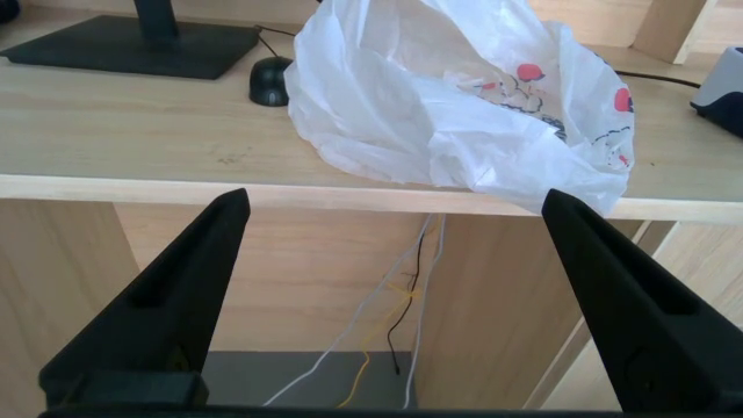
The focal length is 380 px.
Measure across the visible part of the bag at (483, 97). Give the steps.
True size ≈ 28.1 cm
Edge pixels: (296, 58), (632, 128)
Size in the image = sqrt((632 - 296)^2 + (128 - 58)^2) = 343 px
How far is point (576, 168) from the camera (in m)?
0.182
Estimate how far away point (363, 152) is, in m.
0.262
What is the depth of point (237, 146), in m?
0.300
